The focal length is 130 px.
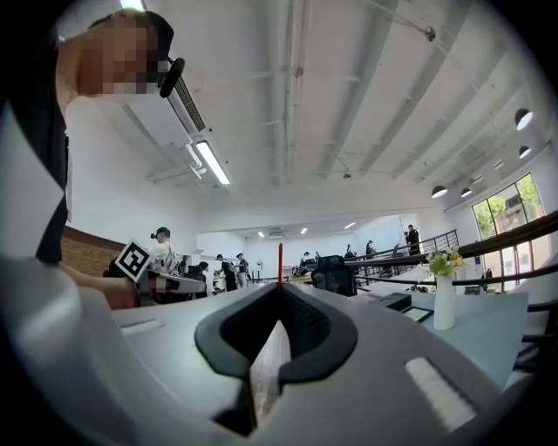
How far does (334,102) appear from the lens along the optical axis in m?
1.853

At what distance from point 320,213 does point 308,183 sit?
106.2 cm

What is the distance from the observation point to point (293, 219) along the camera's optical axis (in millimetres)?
3666

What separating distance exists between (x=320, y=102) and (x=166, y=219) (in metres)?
4.065

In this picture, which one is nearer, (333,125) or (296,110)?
(296,110)

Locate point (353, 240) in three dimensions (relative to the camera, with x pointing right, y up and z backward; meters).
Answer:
(3.236, -0.956, -5.441)

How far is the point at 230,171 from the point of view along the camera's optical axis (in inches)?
123.80

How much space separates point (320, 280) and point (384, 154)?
4165 mm

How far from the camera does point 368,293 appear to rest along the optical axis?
100.0cm

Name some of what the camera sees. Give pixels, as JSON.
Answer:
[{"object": "box", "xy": [398, 300]}]

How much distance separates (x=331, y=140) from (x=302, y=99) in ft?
4.193

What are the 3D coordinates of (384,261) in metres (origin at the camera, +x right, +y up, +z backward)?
(1.101, -0.450, -1.154)

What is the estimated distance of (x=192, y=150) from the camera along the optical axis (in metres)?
1.698

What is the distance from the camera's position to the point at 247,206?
378.6 centimetres

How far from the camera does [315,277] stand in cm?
144.7

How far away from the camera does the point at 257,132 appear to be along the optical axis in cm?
230.7

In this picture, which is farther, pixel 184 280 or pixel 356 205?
pixel 356 205

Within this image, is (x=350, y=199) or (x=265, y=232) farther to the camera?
(x=265, y=232)
